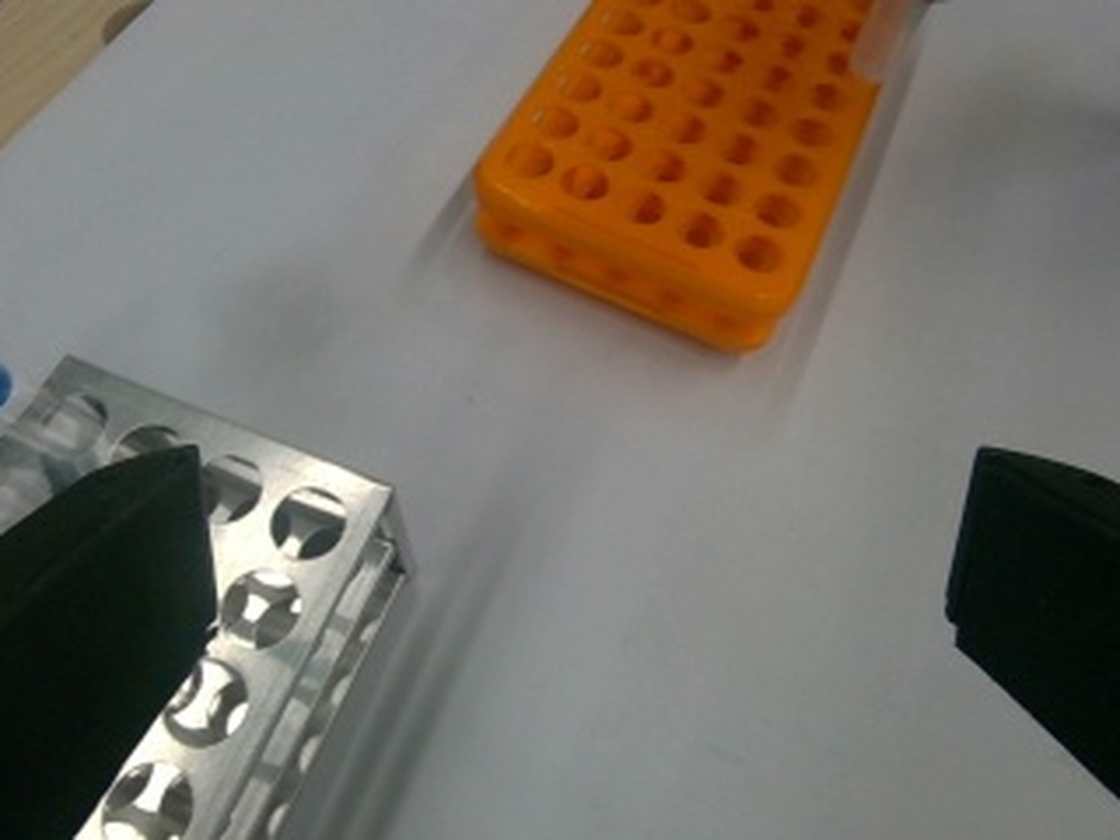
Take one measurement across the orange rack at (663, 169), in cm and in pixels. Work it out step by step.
True span ≈ 12.3 cm
Edge pixels: (547, 69), (839, 195)
Apparent span = √((839 − 547)² + (195 − 69)²) = 318 px
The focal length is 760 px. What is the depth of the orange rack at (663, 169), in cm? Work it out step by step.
Depth = focal length × true span / apparent span = 760 × 12.3 / 318 = 29.4 cm
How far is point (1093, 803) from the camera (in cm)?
23.7
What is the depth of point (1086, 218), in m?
0.34
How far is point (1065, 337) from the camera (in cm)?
31.5
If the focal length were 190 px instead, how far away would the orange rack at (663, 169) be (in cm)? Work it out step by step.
Depth = focal length × true span / apparent span = 190 × 12.3 / 318 = 7.3 cm
